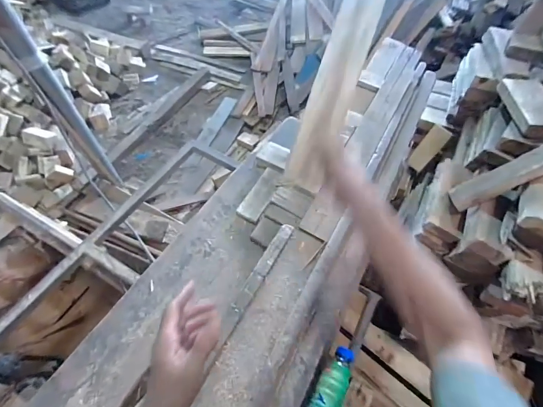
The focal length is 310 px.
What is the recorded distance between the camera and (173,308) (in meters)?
0.386

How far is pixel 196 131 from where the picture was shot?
2.147 meters

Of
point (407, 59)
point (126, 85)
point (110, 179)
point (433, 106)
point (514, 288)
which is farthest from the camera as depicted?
point (126, 85)

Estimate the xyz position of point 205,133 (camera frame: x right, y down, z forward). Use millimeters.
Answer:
(-462, -490, 2123)

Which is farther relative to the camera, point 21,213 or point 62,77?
point 62,77

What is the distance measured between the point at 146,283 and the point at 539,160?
0.959m

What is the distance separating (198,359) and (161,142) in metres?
1.940

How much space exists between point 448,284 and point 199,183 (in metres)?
1.635

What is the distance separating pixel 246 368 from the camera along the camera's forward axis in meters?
0.659

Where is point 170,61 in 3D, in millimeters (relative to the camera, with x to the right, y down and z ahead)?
(-848, -1189, 2560)

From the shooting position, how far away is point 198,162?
1.821 meters

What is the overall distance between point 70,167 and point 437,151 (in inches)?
73.30

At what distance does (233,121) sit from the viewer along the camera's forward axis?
2204 mm

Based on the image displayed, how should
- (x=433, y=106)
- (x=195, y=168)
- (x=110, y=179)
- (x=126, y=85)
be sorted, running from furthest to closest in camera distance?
(x=126, y=85), (x=195, y=168), (x=110, y=179), (x=433, y=106)

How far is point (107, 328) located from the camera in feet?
2.333

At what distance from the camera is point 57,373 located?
645 millimetres

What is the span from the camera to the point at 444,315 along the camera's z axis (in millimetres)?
398

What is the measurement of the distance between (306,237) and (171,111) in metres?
1.822

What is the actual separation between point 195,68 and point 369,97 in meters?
1.760

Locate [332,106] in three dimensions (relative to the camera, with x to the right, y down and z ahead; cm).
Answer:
(10.5, -16.7, 53.4)

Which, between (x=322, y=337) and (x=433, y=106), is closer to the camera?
(x=322, y=337)

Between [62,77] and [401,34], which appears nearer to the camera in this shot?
[62,77]

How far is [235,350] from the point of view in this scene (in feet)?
2.221
